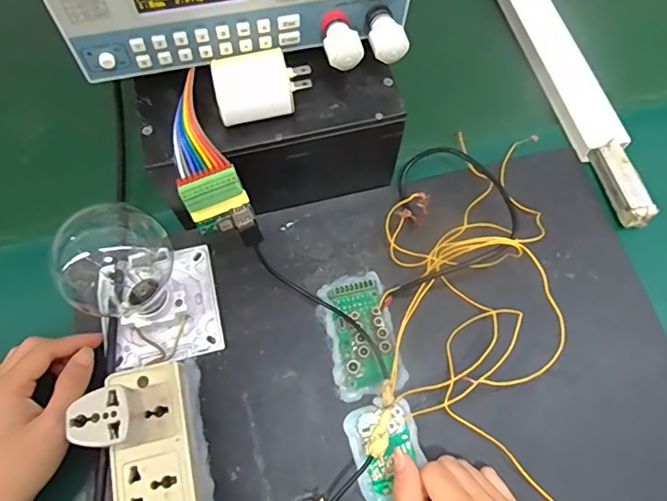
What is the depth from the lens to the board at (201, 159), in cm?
34.6
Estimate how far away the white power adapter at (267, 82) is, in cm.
34.1
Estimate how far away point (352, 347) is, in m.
0.38
